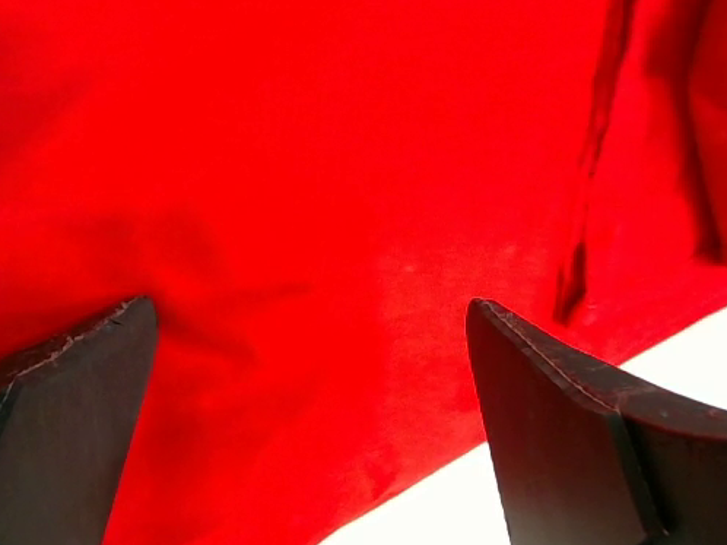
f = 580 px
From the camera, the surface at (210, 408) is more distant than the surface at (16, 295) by 3.9 centimetres.
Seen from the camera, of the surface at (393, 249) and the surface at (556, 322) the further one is the surface at (556, 322).
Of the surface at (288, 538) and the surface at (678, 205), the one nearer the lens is the surface at (288, 538).
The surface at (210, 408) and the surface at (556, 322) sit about 15.2 centimetres from each other.
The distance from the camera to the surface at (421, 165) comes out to 17.7 centimetres.
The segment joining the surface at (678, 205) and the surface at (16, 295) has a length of 26.4 centimetres.
